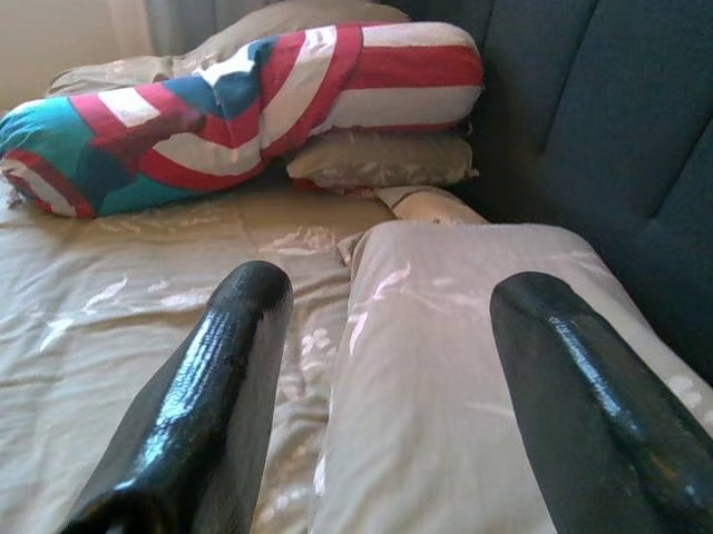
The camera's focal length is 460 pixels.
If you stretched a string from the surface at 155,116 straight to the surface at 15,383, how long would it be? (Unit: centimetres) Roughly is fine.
46
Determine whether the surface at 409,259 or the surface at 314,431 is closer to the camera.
surface at 314,431
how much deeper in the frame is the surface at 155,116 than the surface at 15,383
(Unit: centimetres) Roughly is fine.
26
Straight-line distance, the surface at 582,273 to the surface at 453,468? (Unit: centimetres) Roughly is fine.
36
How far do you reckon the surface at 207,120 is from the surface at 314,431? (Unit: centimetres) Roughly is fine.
57
